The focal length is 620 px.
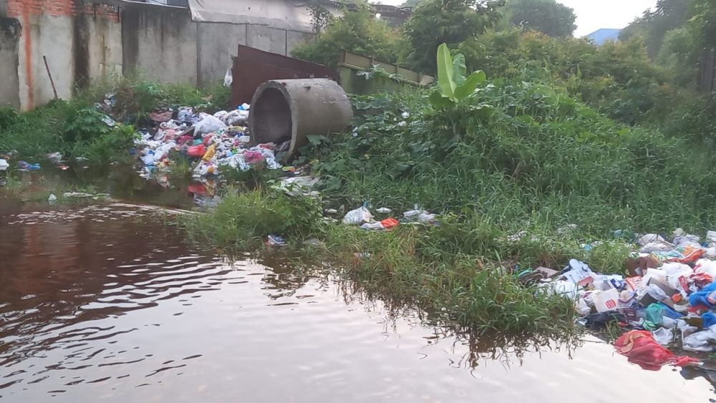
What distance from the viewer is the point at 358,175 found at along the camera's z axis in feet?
21.1

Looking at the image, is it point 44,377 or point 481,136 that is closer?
point 44,377

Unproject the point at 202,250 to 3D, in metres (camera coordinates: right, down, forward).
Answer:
(-1.15, 0.36, 4.59)

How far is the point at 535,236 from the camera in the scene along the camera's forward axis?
4.47 meters

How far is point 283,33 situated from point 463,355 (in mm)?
12613

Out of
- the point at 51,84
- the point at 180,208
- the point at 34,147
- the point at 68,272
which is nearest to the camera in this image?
the point at 68,272

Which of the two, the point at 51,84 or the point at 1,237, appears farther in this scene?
the point at 51,84

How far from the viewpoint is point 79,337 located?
3.05 metres

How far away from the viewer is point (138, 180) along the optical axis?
762 centimetres

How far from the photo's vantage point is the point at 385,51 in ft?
39.3

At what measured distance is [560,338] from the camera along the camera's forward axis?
3.29 m

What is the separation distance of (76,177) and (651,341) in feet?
22.1

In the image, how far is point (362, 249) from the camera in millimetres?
4402

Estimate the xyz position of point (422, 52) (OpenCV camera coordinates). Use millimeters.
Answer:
(1135, -2638, 10906)

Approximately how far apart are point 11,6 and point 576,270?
10.5 metres

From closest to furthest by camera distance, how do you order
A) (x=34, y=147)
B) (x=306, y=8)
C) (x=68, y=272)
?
(x=68, y=272), (x=34, y=147), (x=306, y=8)

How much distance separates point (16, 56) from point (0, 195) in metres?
5.54

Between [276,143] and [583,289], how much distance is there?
5480 mm

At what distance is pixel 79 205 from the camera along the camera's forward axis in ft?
19.3

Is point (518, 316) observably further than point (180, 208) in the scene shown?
No

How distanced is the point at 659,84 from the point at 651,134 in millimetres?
3906

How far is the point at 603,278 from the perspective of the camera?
3.85 meters

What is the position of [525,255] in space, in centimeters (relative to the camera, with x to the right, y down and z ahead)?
(115, 38, 425)
